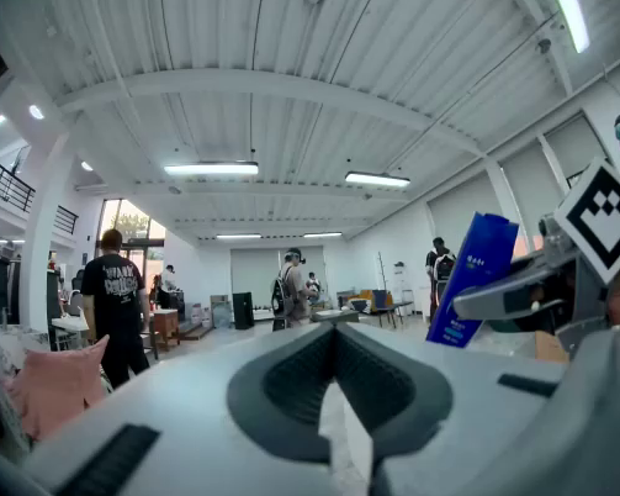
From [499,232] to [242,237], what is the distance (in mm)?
5513

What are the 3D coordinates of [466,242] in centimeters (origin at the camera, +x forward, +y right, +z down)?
(14.9, 15.7, -0.3)

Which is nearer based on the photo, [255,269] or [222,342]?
[222,342]

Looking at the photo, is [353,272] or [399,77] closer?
[399,77]

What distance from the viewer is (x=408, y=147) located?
6.572 feet

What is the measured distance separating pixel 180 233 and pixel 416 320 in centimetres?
615.3

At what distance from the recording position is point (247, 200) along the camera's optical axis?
144.78 inches

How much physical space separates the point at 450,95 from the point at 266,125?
215.2 cm

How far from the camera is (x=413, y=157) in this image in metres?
2.51

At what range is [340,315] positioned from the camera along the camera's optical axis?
2008mm

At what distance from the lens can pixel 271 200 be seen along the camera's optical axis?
377.7 cm

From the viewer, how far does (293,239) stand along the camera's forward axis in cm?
563.1

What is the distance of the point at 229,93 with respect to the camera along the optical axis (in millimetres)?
1383

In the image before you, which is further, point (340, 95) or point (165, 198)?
point (165, 198)

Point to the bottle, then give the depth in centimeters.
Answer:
(475, 273), 14.3 centimeters

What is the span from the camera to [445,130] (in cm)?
174.0

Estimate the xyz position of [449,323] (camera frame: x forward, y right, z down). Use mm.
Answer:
(161, 145, 85)

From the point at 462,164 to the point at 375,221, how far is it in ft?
9.11
